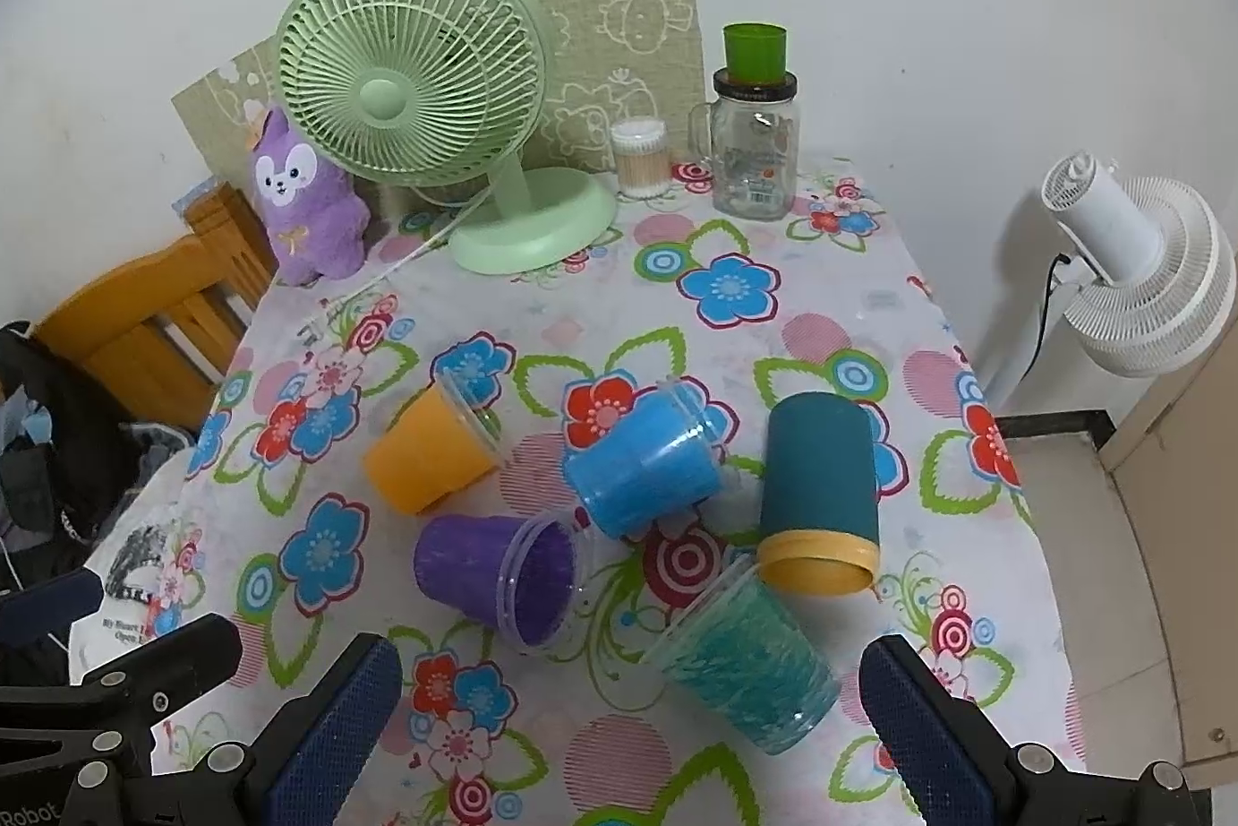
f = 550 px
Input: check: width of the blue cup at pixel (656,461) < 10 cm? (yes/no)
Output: yes
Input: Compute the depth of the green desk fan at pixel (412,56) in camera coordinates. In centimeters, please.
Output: The depth is 25.7 cm.
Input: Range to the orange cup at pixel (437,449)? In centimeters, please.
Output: About 32.1 cm.
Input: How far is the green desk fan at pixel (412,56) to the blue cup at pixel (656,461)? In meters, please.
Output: My estimate is 0.308 m.
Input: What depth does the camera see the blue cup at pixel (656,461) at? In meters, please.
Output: It's 0.292 m away.
